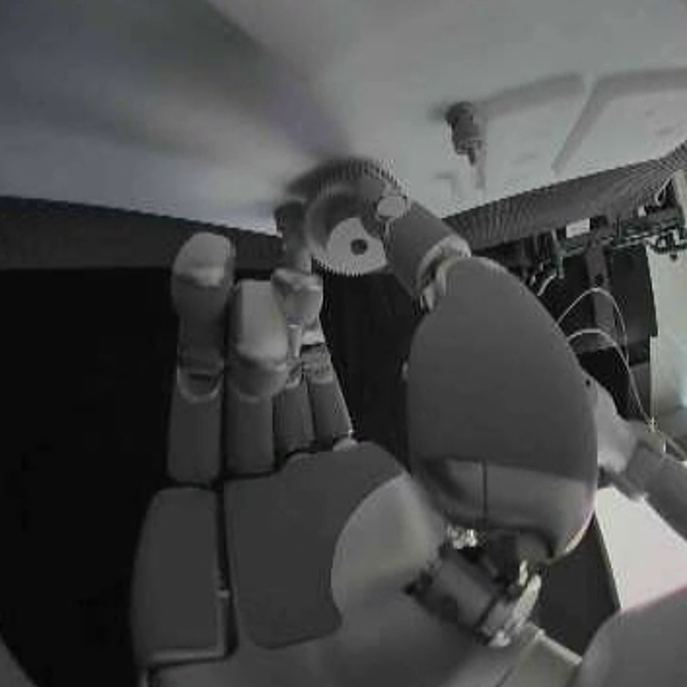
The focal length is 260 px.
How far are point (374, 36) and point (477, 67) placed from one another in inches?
1.64

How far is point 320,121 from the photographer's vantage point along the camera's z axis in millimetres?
86

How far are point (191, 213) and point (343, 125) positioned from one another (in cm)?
9.5

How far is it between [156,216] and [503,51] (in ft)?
0.576

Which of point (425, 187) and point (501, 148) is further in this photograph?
point (425, 187)

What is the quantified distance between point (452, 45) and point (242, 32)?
6.2cm

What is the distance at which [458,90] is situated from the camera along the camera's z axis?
74 mm

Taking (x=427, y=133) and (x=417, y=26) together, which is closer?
(x=417, y=26)

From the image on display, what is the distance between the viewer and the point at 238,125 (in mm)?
77

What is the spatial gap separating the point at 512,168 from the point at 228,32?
171 millimetres

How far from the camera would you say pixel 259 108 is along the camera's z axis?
0.072 metres

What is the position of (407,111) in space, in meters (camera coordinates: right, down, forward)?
(0.026, -0.075, 0.087)

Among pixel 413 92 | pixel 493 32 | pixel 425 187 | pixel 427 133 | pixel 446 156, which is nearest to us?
pixel 493 32

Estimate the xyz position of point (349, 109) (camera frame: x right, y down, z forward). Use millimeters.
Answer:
(2, -70, 82)

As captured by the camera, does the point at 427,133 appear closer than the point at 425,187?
Yes

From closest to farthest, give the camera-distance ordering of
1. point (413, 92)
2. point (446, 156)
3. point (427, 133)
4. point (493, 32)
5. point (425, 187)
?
point (493, 32)
point (413, 92)
point (427, 133)
point (446, 156)
point (425, 187)

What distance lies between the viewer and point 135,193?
0.298ft

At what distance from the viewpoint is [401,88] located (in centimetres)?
7.4

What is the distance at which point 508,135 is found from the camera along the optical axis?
93mm

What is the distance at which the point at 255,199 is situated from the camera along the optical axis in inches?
5.28

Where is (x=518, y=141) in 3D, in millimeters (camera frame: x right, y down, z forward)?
(91, -81, 99)

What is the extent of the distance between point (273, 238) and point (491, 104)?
179 mm

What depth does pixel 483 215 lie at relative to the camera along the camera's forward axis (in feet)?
0.885
